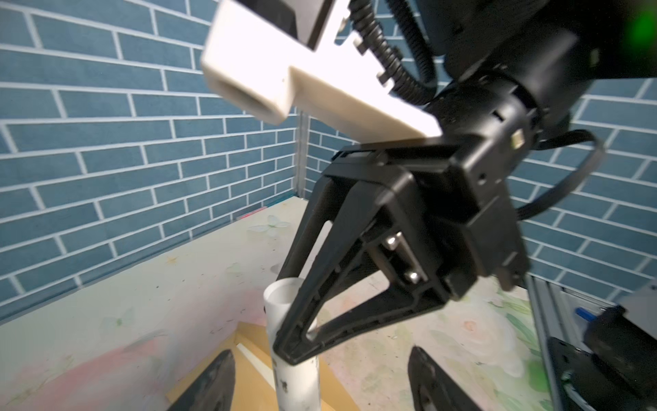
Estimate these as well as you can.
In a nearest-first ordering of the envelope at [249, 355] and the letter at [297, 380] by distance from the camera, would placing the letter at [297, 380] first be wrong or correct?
Correct

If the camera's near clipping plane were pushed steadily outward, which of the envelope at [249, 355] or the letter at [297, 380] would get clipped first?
The letter

